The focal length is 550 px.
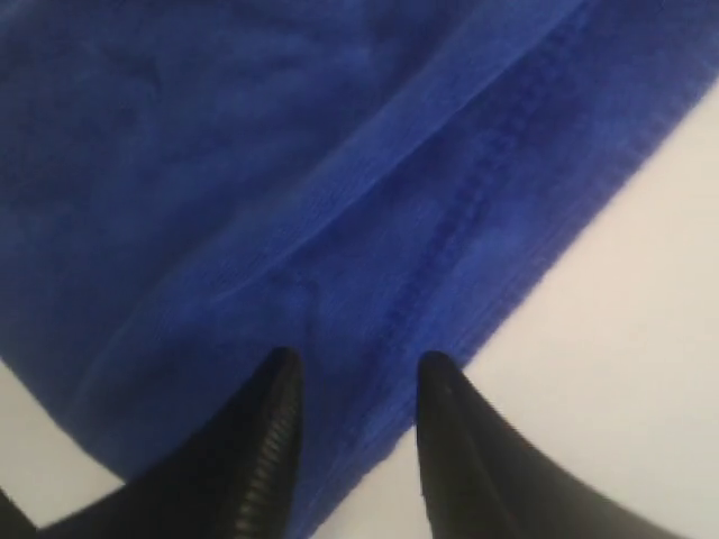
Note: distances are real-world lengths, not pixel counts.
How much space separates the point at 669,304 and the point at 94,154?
0.563ft

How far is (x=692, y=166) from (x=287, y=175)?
0.336 ft

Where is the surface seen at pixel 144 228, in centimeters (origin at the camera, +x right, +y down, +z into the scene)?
(-6.8, -0.6, 17.8)

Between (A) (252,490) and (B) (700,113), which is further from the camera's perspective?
(B) (700,113)

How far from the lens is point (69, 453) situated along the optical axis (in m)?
0.20

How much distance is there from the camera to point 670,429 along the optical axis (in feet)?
0.45

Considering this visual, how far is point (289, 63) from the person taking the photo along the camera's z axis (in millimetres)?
157

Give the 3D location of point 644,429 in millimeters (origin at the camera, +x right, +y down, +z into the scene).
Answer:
(71, 45, 138)

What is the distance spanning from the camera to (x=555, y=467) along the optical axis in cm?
7.7

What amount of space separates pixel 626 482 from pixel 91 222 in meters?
0.17

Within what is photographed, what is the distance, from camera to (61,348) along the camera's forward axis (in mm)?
190

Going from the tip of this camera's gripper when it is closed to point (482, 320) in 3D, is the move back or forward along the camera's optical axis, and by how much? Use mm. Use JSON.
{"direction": "forward", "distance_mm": 26}

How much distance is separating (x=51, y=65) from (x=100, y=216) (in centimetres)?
5.0

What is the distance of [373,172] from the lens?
14.8 cm

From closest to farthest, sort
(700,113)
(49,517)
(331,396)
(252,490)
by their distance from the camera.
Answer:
1. (252,490)
2. (700,113)
3. (331,396)
4. (49,517)

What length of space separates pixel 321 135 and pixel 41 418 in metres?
0.14

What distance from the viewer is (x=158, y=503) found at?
64mm

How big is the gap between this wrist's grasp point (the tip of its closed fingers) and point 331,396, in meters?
0.04

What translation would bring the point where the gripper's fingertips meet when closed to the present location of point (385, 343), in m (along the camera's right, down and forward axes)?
(0.008, -0.005, 0.032)

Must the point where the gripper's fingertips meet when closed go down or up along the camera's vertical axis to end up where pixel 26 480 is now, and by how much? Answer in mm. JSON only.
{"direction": "down", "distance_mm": 54}

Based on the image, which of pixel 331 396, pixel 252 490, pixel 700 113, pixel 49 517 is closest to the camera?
pixel 252 490

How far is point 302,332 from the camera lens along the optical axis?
6.39 inches

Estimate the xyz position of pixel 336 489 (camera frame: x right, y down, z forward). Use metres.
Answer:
(-0.006, 0.072, 0.164)

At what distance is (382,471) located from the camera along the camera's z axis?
0.533 ft

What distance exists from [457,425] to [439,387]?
0.46 inches

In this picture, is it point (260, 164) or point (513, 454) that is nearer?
point (513, 454)

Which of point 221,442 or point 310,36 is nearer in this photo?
point 221,442
